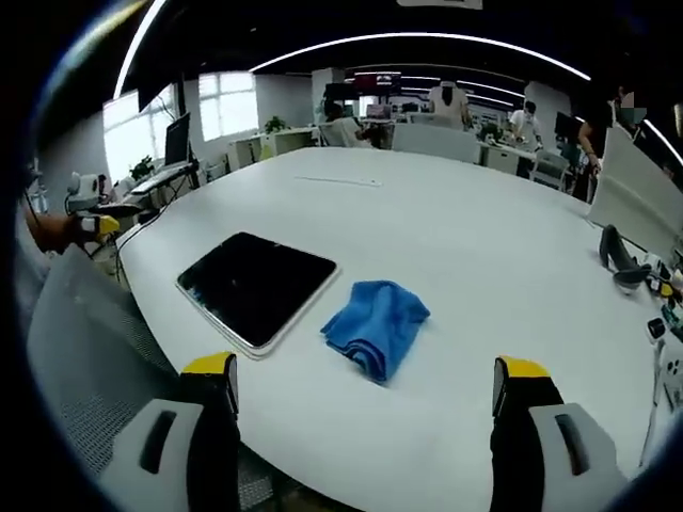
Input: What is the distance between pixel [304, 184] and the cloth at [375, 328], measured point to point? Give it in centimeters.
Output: 51.3 centimeters
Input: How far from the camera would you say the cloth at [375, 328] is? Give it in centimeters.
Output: 19.2 centimeters
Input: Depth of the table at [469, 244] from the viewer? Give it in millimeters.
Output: 340 millimeters
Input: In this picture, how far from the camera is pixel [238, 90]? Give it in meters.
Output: 3.301 meters
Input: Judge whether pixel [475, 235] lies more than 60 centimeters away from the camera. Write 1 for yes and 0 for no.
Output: 0
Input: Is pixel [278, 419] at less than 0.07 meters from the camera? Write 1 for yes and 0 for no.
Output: 0
